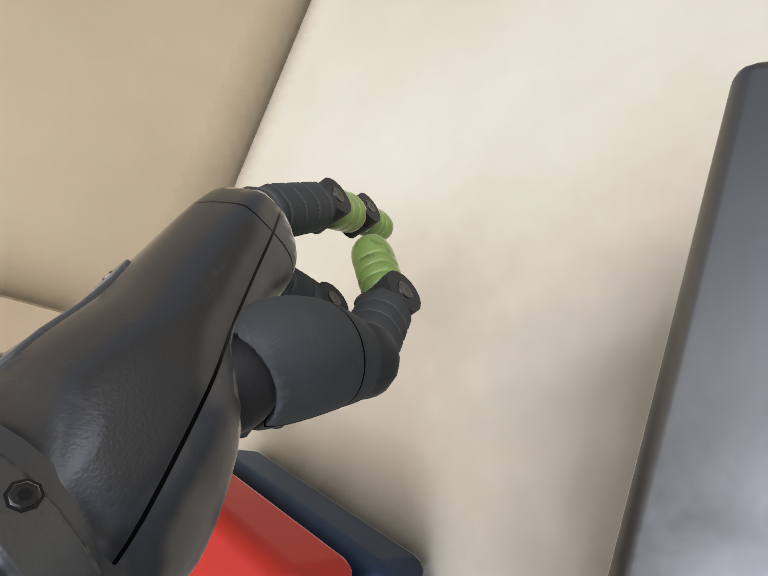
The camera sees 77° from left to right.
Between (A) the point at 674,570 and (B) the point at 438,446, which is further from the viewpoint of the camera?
(B) the point at 438,446

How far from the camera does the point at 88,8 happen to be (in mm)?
351

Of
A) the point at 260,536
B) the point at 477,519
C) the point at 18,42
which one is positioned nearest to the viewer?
the point at 260,536

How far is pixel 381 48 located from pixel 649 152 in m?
0.234

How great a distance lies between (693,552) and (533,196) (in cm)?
20.1

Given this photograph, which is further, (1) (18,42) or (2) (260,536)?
(1) (18,42)

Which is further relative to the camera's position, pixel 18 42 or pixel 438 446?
pixel 18 42

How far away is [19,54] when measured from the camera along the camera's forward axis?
327mm

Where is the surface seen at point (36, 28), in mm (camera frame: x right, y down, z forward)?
(-237, -177, 331)

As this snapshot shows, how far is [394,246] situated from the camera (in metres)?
0.300

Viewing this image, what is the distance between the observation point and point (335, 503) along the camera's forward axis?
0.254 meters

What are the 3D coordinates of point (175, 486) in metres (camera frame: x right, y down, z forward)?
(-0.031, 0.029, 0.072)

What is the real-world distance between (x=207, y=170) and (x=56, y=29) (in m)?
0.141

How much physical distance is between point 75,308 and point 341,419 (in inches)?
8.17

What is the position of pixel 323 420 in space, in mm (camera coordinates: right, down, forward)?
(-36, 79, 288)

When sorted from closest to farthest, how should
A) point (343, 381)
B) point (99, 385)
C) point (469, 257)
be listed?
point (99, 385), point (343, 381), point (469, 257)

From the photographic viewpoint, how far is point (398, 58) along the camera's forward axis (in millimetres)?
361

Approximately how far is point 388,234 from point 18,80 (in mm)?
296

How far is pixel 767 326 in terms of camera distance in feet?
0.259

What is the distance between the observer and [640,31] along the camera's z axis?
24.7 cm

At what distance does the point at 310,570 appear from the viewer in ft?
0.568

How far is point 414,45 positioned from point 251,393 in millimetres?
330

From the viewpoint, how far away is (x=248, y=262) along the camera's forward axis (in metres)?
0.111
